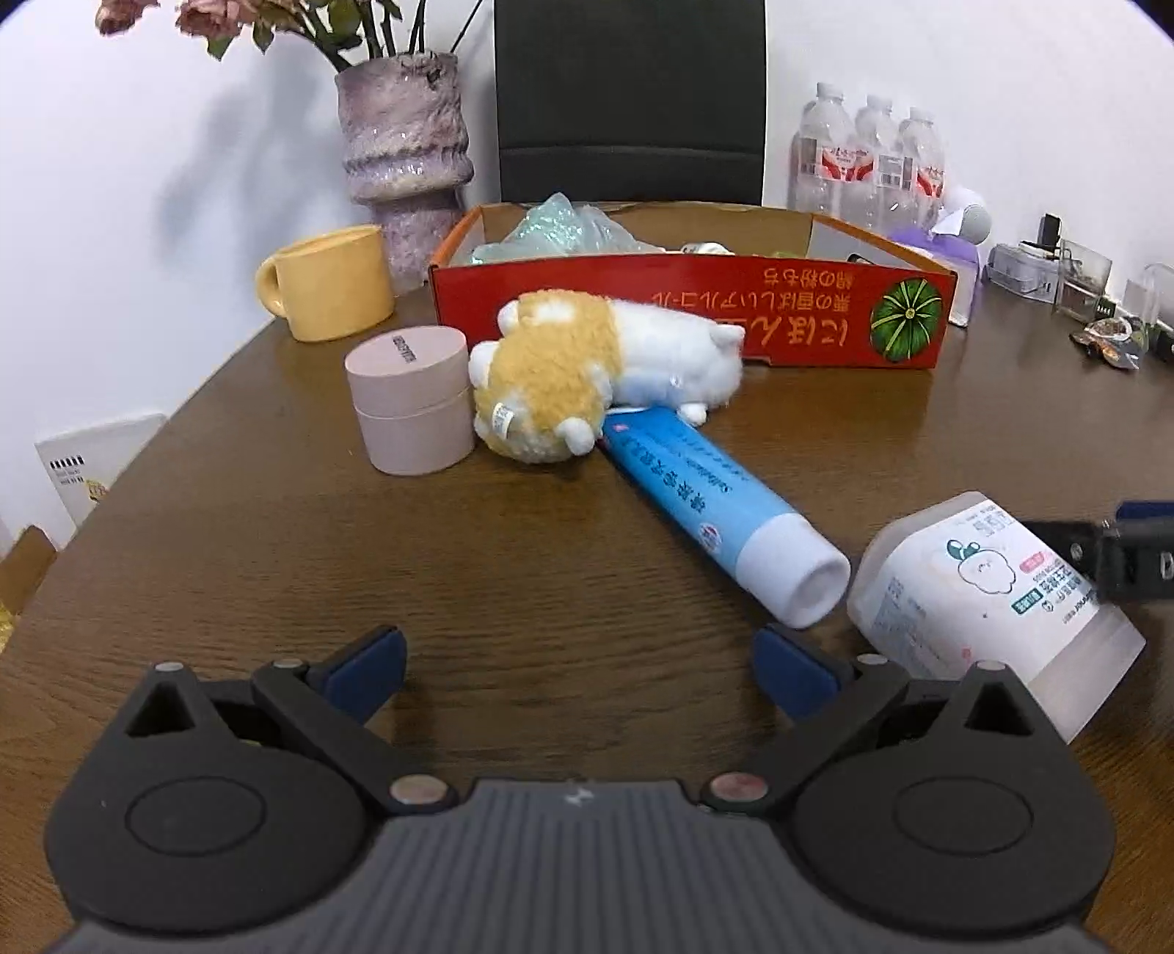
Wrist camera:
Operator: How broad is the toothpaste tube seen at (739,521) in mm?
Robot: 28
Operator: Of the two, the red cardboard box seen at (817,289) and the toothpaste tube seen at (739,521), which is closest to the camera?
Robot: toothpaste tube
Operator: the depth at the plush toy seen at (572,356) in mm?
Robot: 213
